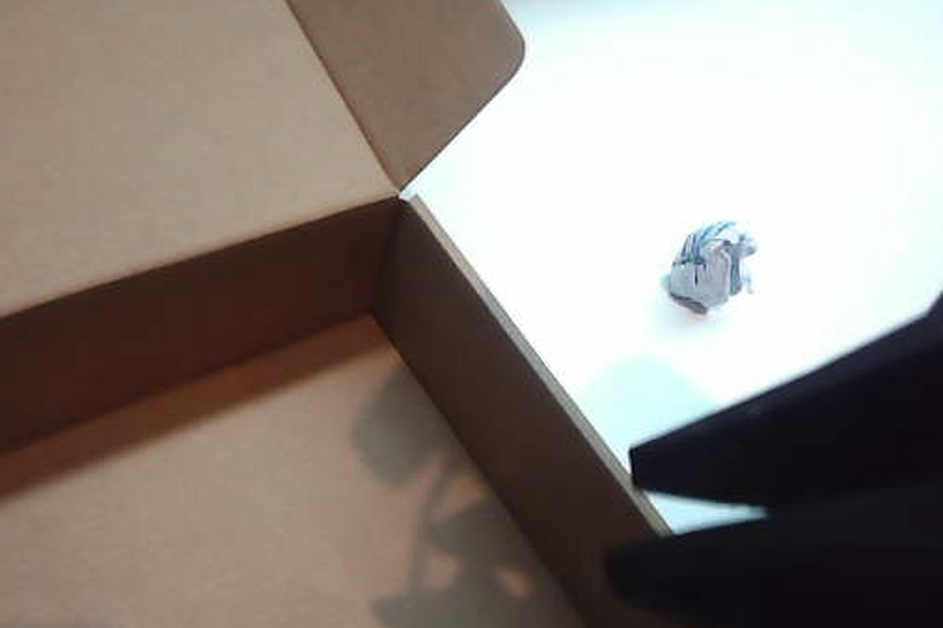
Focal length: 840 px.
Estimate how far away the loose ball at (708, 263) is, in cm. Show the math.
Real span ≈ 3.1 cm
Edge pixels: (685, 241), (738, 293)
Span in the image = sqrt((738 - 685)^2 + (293 - 241)^2) = 74 px
Distance = focal length * real span / span in the image = 840 * 3.1 / 74 = 35.2 cm
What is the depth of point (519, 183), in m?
0.375
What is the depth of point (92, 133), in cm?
25.3
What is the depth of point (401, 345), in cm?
31.6
